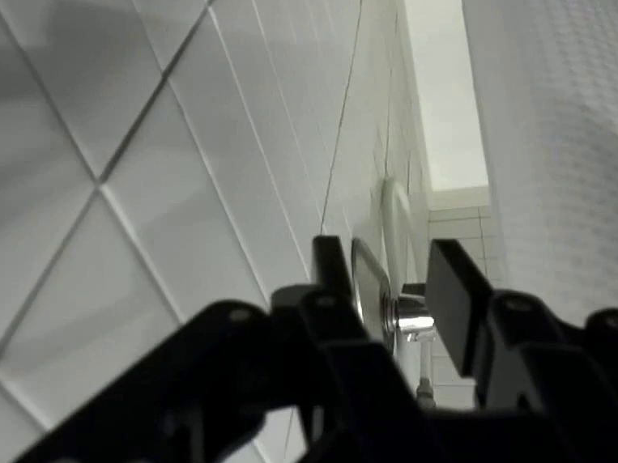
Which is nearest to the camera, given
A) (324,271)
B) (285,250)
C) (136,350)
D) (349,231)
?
(324,271)

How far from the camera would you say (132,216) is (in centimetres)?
22.1

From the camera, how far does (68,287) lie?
18.1 cm

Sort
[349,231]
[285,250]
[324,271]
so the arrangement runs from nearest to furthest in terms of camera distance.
1. [324,271]
2. [285,250]
3. [349,231]

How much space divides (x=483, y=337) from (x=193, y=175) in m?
0.176

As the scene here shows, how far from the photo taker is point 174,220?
253 millimetres

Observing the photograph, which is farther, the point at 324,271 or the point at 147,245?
the point at 147,245

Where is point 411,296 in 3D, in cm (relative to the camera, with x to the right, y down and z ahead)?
(10.5, 6.8, 62.3)

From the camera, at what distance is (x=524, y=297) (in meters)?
0.133

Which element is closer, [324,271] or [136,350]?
[324,271]

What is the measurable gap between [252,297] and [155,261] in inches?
4.17

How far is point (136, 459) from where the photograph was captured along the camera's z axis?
83mm

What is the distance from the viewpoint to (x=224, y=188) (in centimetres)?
30.9

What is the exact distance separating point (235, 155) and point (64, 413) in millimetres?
185

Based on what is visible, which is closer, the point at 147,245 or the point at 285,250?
the point at 147,245

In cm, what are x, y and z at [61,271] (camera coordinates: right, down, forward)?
(-7.6, 1.2, 18.0)

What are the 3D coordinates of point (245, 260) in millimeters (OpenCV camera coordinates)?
(-36, 16, 331)

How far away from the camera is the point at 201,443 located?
106 millimetres

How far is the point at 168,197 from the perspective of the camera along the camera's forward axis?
0.249 meters

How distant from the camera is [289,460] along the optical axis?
0.366 meters

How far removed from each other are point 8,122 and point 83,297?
59 millimetres

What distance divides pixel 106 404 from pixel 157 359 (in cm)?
1.4

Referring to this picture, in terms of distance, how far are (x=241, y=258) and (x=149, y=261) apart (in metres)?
0.097
